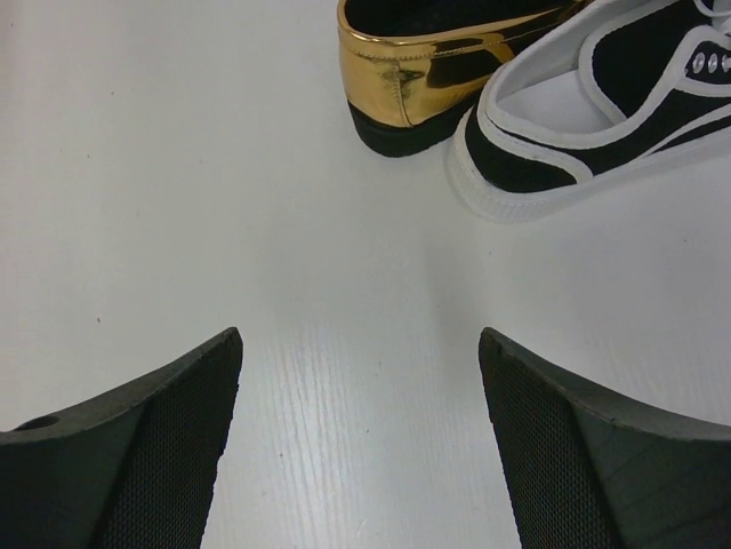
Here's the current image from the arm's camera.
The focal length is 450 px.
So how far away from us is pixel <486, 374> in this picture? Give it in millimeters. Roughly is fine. 137 millimeters
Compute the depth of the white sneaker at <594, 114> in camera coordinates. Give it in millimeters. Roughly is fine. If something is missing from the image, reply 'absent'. 253 millimeters
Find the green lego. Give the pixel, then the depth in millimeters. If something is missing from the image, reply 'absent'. absent
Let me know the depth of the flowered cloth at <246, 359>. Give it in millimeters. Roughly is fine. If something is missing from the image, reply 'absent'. absent
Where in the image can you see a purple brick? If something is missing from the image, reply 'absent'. absent
